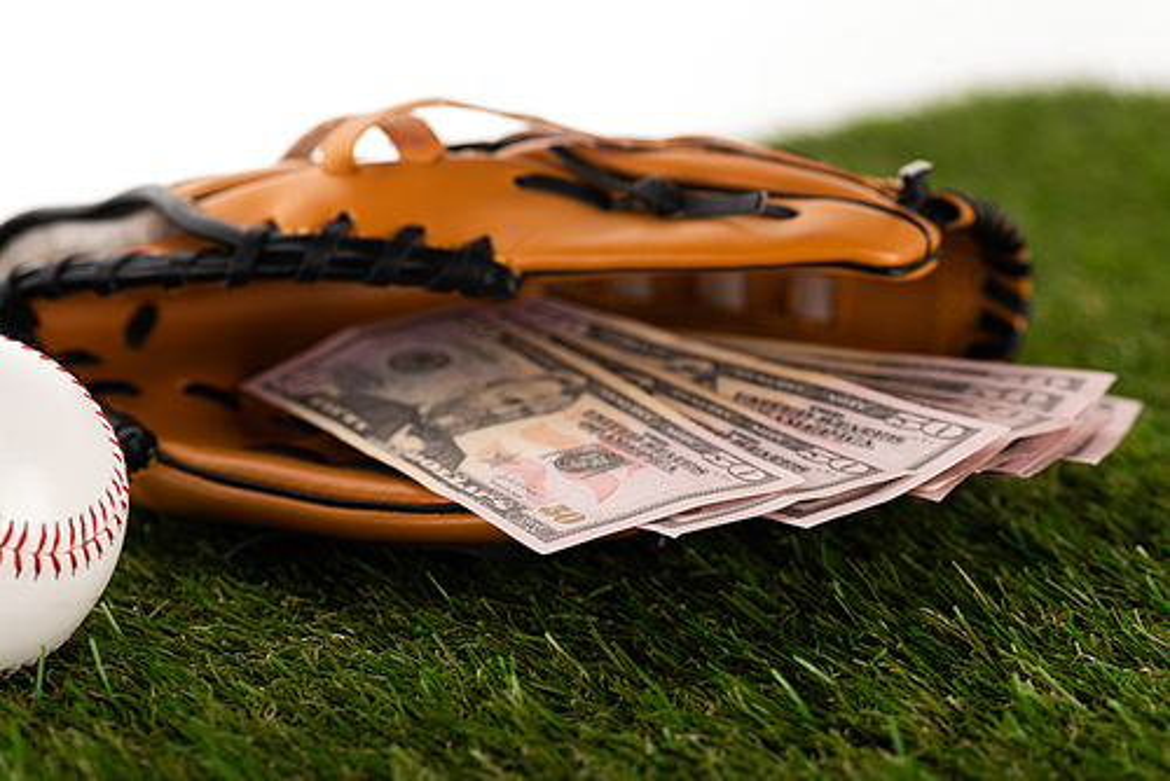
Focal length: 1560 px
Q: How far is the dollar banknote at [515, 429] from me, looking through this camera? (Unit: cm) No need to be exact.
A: 38
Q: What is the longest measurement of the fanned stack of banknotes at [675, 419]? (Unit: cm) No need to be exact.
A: 21
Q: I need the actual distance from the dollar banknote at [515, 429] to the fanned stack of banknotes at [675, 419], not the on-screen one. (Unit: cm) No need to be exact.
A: 4
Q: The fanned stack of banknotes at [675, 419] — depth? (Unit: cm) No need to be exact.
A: 38
